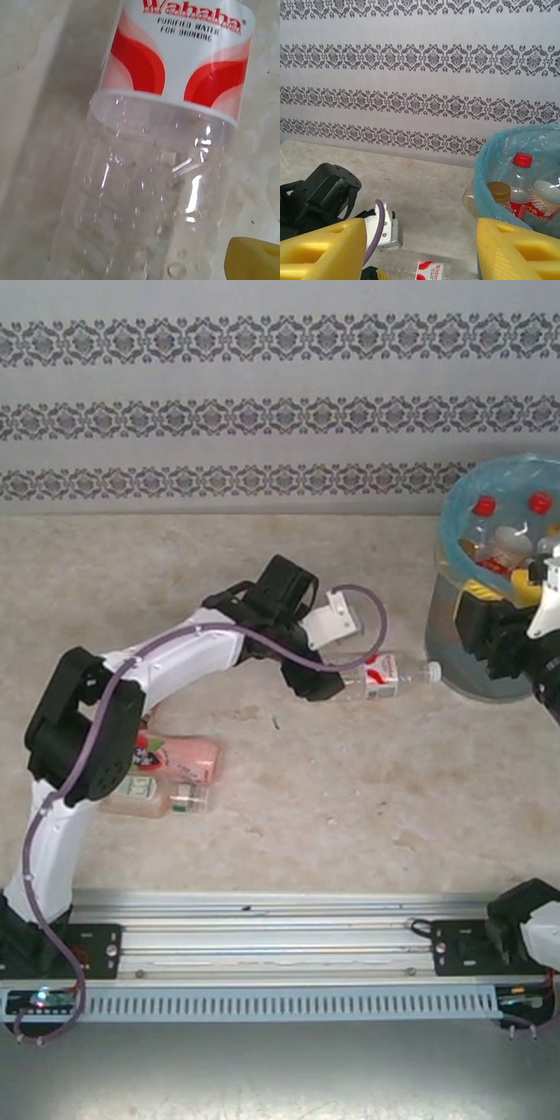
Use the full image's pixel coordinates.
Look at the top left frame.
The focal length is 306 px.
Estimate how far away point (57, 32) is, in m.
0.186
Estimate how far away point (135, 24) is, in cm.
11.7
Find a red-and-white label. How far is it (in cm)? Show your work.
Position in the image: (184, 52)
Edges: (113, 33), (247, 63)
Span in pixels = √((247 - 113)² + (63 - 33)²) = 137 px
Actual span ≈ 5.3 cm
Depth = focal length · actual span / span in pixels = 306 · 5.3 / 137 = 11.8 cm
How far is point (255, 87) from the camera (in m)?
0.171
